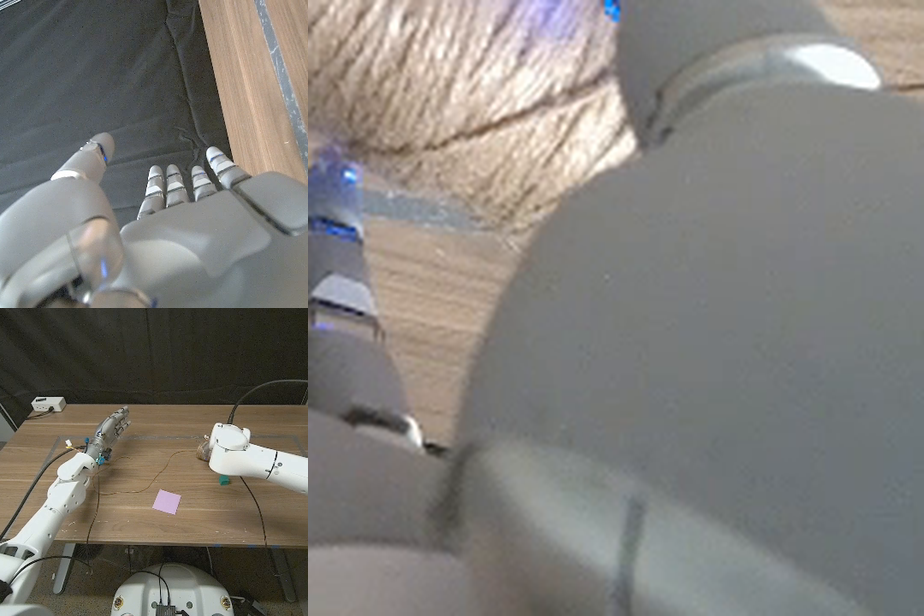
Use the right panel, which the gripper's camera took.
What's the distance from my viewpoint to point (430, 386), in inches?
Roughly 17.7 in.
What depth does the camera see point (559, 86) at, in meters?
Roughly 0.152 m from the viewpoint.
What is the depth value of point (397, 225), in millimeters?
It's 308 mm away.
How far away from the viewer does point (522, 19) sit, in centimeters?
It's 14.4 cm away.
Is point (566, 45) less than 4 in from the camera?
no
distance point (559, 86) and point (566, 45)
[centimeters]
roughly 0.7 cm
